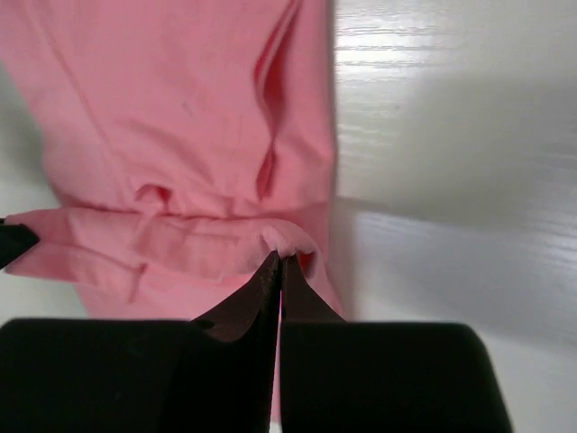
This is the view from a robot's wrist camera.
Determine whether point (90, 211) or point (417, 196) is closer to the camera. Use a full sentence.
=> Between point (90, 211) and point (417, 196), the lens is nearest to point (417, 196).
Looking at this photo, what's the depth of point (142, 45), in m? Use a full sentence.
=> The estimated depth of point (142, 45) from the camera is 0.160 meters.
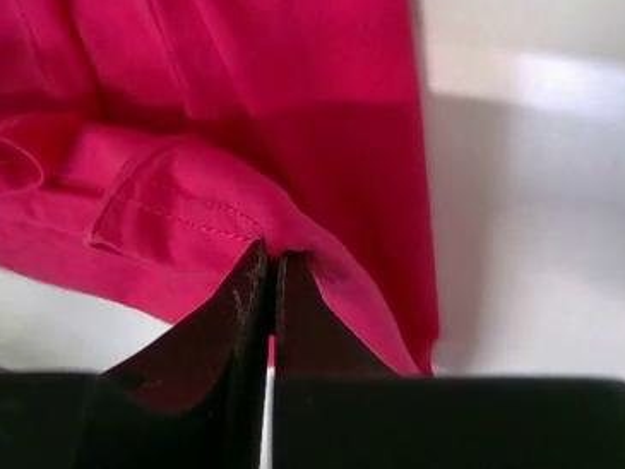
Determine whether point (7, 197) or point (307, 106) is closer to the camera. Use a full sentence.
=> Between point (7, 197) and point (307, 106), the lens is nearest to point (307, 106).
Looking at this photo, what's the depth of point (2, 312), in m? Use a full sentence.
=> The estimated depth of point (2, 312) from the camera is 0.446 meters.
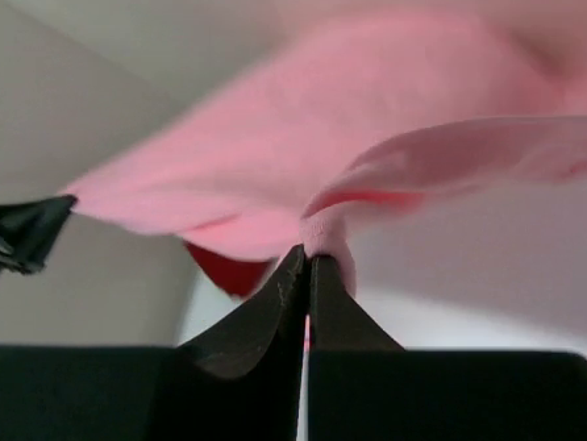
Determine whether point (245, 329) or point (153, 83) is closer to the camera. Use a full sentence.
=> Between point (245, 329) and point (153, 83), the lens is nearest to point (245, 329).
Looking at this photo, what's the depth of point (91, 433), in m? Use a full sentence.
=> The estimated depth of point (91, 433) from the camera is 0.032 meters.
